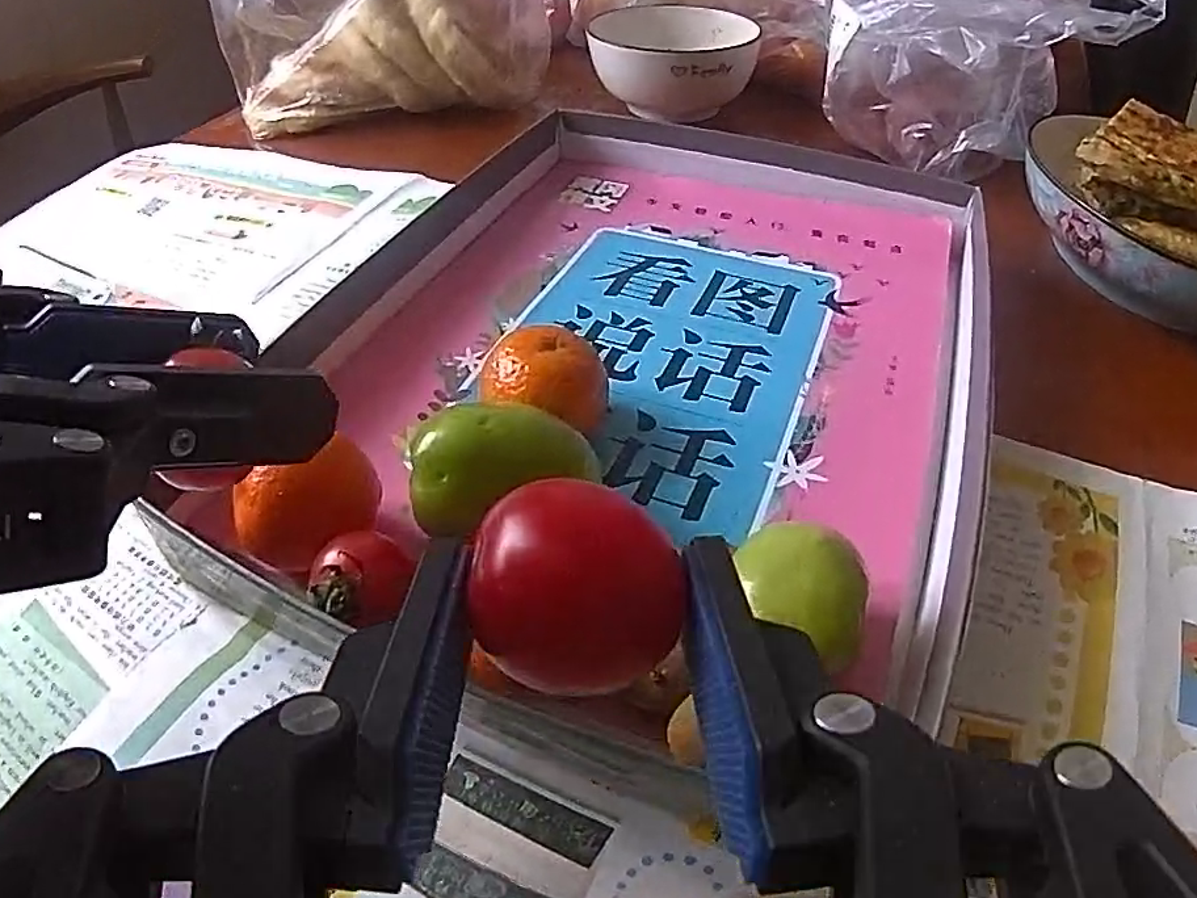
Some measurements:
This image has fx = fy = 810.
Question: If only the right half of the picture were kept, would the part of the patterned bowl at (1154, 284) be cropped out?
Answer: no

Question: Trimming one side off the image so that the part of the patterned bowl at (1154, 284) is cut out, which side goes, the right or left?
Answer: right

